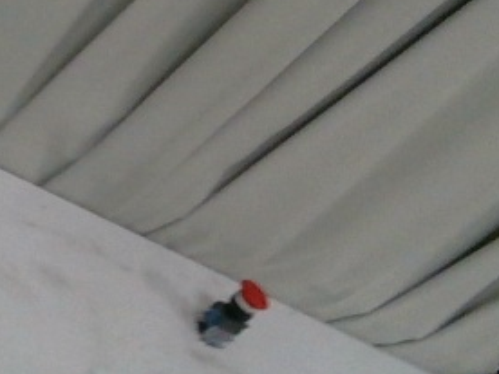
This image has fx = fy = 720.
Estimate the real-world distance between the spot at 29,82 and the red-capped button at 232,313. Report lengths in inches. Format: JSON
{"result_in": 12.0}
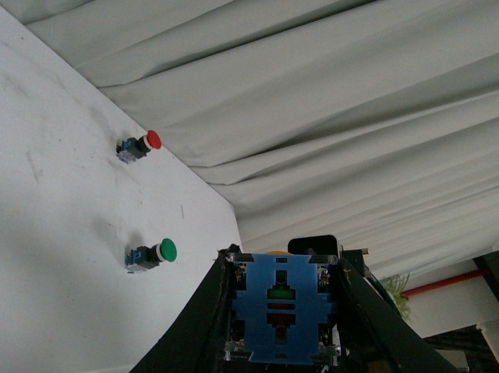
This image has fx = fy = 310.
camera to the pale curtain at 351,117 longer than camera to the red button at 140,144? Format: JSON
{"result": true}
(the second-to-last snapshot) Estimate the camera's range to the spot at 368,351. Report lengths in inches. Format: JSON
{"result_in": 41.4}
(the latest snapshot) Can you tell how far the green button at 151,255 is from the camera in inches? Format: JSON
{"result_in": 18.2}
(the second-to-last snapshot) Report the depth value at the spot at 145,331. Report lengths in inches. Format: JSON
{"result_in": 27.2}
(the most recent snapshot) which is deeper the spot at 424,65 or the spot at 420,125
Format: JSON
{"result": "spot at 420,125"}
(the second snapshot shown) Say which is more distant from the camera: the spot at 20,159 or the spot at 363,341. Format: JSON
{"result": "spot at 20,159"}
